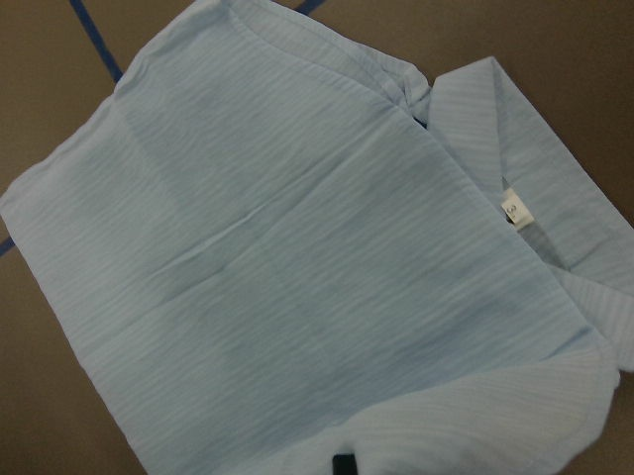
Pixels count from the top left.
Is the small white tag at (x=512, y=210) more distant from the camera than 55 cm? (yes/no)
No
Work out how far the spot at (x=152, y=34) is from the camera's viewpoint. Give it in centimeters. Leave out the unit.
37.0
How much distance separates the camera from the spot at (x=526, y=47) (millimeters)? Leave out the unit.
294
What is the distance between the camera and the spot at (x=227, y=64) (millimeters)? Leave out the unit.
349
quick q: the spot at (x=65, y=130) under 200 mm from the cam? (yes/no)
No
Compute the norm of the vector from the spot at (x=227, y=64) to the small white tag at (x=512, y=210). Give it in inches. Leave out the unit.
9.1
